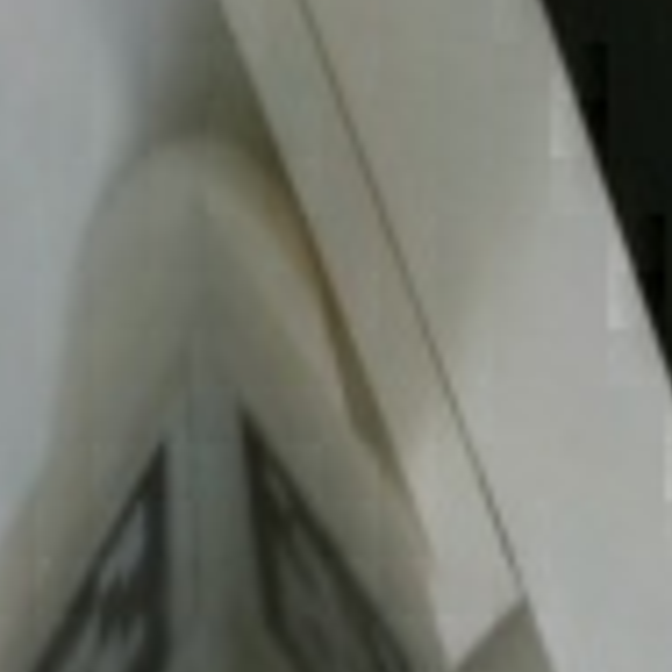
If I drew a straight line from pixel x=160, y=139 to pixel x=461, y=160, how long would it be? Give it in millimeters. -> They're about 40 millimeters apart.
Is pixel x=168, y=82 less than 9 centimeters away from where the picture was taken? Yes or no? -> no
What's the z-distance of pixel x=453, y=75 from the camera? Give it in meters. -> Approximately 0.114 meters.
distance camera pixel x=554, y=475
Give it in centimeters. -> 12.4 centimeters, roughly.
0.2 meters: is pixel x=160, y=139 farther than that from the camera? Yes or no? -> no
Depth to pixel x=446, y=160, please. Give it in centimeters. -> 11.6 centimeters from the camera.
